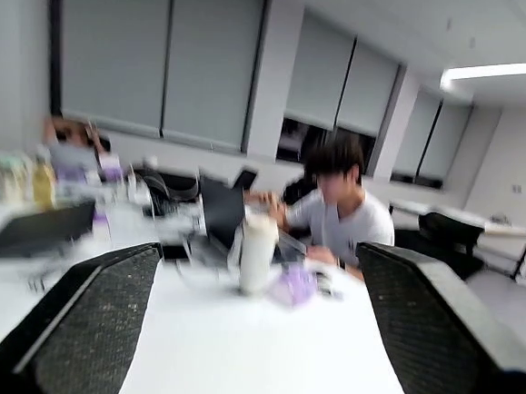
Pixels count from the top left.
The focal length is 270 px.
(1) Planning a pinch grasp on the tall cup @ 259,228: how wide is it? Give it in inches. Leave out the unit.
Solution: 2.9
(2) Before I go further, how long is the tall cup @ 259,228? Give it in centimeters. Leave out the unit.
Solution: 19.4
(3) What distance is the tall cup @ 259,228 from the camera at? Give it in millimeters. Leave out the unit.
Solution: 618
